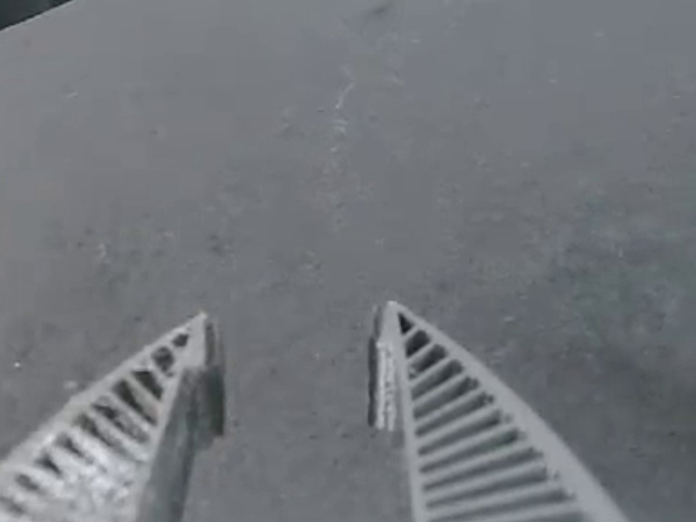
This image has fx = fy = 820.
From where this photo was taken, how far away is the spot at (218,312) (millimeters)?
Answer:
266 mm.
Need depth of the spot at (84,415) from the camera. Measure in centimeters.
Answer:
11.3 cm.
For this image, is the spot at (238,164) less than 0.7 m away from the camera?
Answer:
Yep.
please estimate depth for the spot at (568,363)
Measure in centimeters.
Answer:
23.5 cm.
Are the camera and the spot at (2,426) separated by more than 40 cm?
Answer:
Nope.
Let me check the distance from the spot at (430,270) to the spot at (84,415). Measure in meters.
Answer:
0.162 m.
